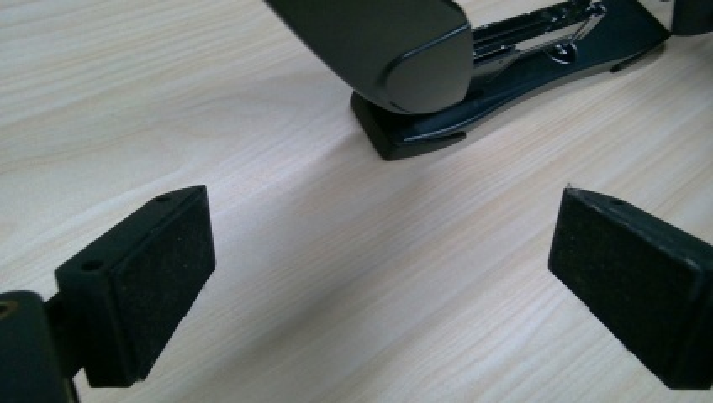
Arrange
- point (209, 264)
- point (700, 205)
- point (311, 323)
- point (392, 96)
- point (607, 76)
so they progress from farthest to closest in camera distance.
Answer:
point (607, 76), point (700, 205), point (311, 323), point (392, 96), point (209, 264)

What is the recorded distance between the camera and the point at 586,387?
0.161 m

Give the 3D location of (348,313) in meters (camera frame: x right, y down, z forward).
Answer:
(-0.003, 0.050, 0.161)

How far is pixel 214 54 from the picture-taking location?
207 mm

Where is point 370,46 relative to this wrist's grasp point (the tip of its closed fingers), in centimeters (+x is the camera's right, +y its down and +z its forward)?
(-0.6, -5.4, -0.2)

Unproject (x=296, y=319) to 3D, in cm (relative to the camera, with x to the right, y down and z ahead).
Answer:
(-2.5, 5.2, 15.7)

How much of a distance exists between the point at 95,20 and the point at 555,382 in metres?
0.302

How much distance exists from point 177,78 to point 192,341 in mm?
138

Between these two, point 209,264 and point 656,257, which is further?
point 209,264

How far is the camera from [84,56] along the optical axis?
195 mm

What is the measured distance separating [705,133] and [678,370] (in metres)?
0.250

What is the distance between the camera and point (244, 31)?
217mm

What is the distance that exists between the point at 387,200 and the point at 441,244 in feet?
0.112

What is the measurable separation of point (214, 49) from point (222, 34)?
13 mm

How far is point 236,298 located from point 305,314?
0.031m

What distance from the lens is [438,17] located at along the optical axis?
0.110 meters

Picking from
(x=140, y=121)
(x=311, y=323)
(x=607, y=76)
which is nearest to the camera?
(x=311, y=323)

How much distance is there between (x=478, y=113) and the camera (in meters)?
0.198

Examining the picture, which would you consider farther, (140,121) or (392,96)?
(140,121)

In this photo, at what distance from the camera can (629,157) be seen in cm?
21.8

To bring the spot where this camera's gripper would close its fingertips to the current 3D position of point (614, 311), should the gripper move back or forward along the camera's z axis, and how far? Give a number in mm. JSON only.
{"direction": "back", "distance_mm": 35}

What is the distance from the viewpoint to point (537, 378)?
6.30 inches

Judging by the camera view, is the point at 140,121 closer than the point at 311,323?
No

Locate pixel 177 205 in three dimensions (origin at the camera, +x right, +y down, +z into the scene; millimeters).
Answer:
(-40, 1, 81)

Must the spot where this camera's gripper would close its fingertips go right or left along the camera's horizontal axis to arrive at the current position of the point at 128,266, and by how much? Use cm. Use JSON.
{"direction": "left", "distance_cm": 5.0}

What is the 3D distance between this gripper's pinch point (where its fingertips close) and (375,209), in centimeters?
7.0

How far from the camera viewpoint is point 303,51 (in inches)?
8.51
